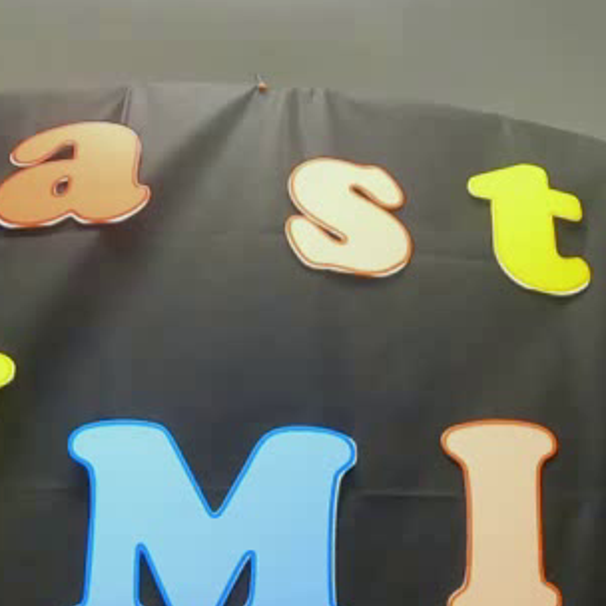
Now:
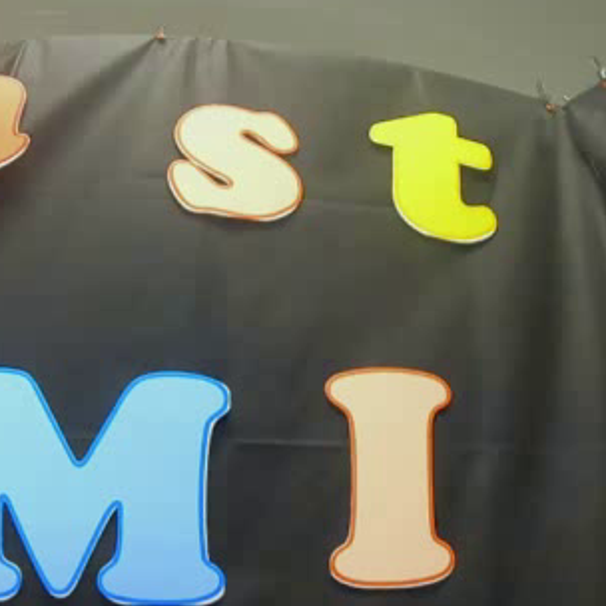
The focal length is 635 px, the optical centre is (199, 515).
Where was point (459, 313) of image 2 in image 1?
[560, 364]
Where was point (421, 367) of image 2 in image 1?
[529, 419]
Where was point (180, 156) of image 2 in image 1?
[296, 211]
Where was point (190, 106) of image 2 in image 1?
[300, 160]
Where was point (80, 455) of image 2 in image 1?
[215, 506]
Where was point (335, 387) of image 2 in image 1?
[451, 439]
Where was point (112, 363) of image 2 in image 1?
[244, 417]
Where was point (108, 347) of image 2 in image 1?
[239, 401]
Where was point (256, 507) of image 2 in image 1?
[379, 555]
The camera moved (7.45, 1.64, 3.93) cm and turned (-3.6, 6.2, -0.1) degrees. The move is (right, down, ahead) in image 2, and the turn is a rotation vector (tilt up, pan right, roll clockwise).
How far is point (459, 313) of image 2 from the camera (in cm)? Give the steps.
Match in image 1: (560, 364)
Lens distortion: too large to triangulate
Depth ≈ 74.3 cm
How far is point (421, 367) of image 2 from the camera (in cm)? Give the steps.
Match in image 1: (529, 419)
Lens distortion: too large to triangulate
Depth ≈ 73.8 cm
